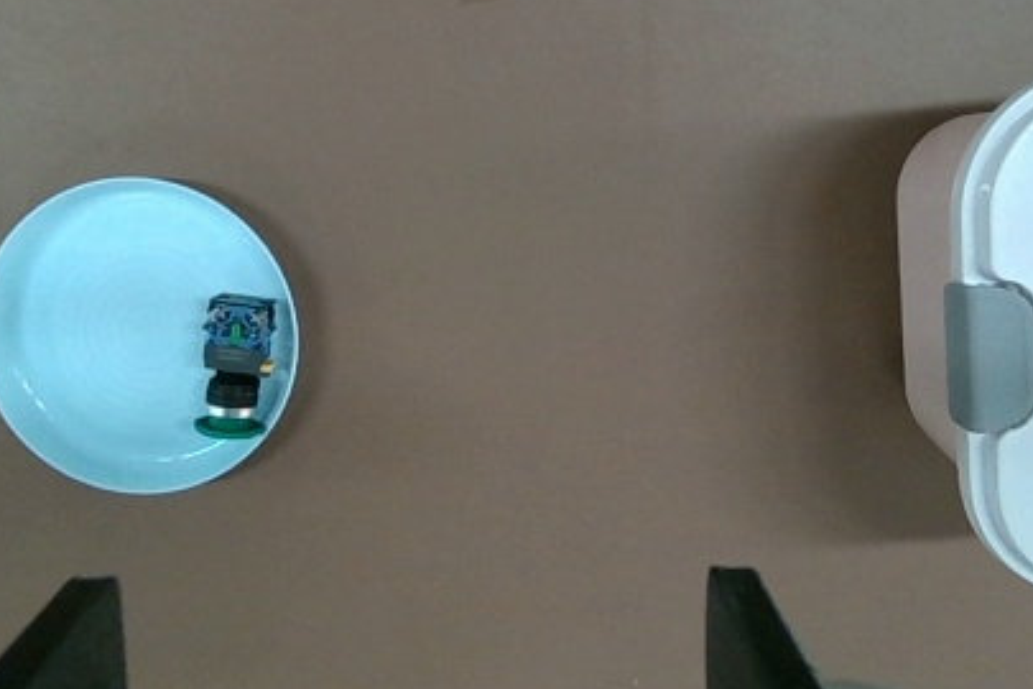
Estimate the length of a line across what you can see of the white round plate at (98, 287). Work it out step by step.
Real size ≈ 18.2 cm
Edges: (137, 179), (137, 491)
Size in pixels = 491 - 179 = 312 px
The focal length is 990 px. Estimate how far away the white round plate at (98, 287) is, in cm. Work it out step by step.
Distance = focal length * real size / size in pixels = 990 * 18.2 / 312 = 57.8 cm
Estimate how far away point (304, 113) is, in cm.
56.6
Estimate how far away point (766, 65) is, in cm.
56.0
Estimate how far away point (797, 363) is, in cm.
57.8
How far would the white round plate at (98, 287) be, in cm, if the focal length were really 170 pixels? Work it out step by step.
Distance = focal length * real size / size in pixels = 170 * 18.2 / 312 = 9.9 cm
